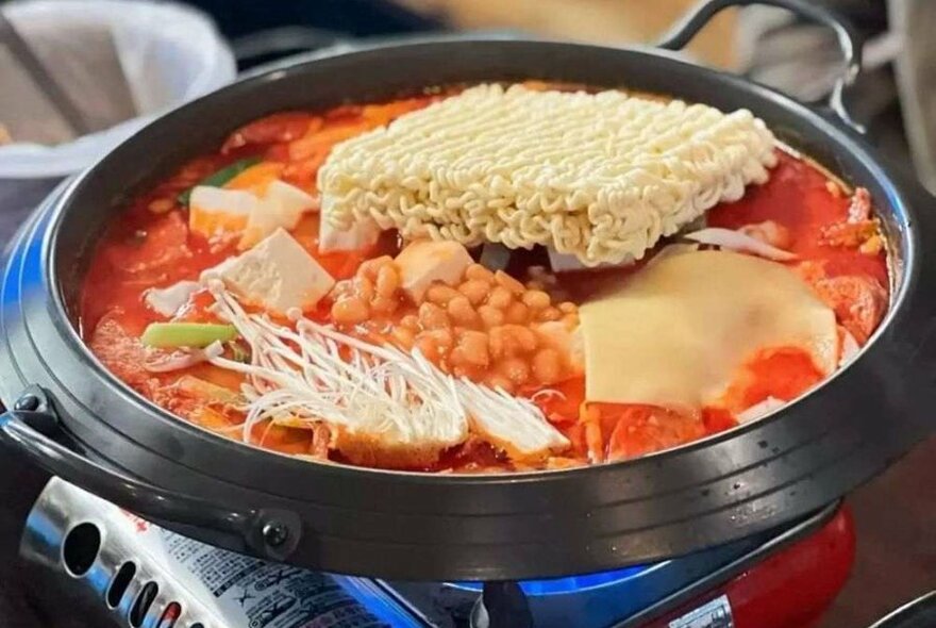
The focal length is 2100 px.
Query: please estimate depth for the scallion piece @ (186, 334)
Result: About 24.2 inches.
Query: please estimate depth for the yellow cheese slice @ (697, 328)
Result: About 23.8 inches.
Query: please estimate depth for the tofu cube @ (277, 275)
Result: About 25.0 inches.
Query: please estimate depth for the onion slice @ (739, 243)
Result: About 25.5 inches.
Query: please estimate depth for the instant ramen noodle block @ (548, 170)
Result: About 24.9 inches.
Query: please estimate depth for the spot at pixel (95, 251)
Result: About 26.0 inches.
